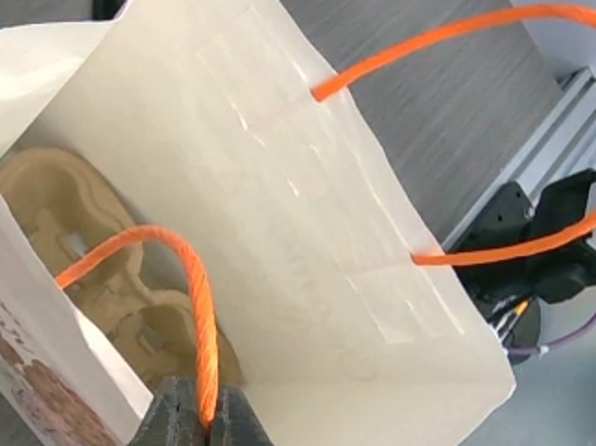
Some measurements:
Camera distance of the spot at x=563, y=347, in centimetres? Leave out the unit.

75.1

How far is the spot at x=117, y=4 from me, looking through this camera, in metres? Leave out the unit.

0.513

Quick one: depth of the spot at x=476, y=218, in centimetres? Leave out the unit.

71.2

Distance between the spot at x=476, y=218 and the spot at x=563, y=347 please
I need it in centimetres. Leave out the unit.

16.8

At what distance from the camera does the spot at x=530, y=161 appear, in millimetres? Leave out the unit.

781

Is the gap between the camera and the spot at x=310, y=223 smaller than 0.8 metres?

Yes.

